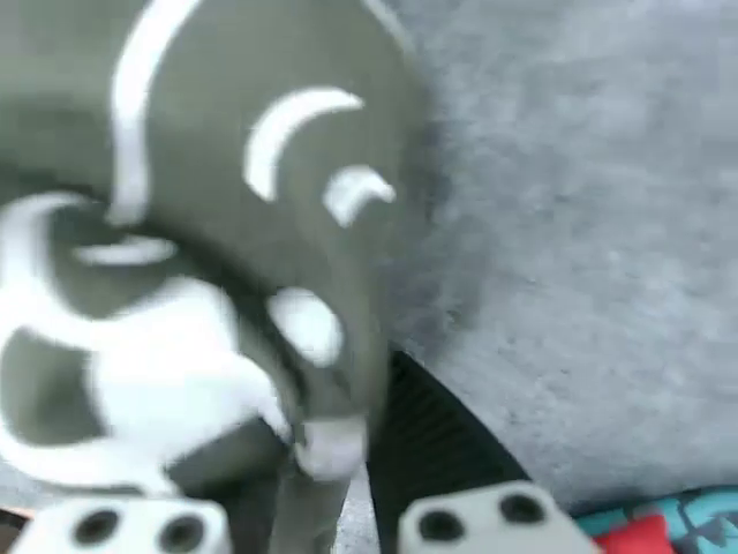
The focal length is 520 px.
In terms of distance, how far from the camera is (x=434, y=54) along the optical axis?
135 millimetres

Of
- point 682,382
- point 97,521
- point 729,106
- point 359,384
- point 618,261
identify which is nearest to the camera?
point 97,521

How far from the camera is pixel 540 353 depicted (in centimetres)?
19.0

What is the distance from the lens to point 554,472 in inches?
8.88

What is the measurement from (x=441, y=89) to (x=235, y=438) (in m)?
0.100

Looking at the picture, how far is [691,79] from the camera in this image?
13.5 centimetres

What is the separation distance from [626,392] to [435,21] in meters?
0.151

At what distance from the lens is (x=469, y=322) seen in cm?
18.4

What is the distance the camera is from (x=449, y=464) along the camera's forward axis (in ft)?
0.293

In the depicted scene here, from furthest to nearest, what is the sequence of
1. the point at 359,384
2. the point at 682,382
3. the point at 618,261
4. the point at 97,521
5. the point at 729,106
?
the point at 682,382
the point at 618,261
the point at 729,106
the point at 359,384
the point at 97,521

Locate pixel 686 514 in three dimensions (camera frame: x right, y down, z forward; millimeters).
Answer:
(131, 99, 212)

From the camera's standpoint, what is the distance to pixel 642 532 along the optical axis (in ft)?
0.653

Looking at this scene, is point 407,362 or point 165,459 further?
point 407,362

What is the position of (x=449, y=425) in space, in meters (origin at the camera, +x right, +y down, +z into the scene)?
(0.016, 0.029, 0.098)

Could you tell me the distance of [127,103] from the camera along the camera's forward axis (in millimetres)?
97

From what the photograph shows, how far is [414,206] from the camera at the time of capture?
15.9 cm

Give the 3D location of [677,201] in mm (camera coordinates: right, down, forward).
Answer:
(92, -20, 154)

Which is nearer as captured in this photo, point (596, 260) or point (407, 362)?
point (407, 362)

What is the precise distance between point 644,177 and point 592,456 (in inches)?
4.92

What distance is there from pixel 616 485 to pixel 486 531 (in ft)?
0.624

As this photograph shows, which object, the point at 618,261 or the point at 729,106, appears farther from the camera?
the point at 618,261

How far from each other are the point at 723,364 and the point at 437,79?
14.5cm

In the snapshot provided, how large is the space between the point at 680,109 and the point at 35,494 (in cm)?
31.4
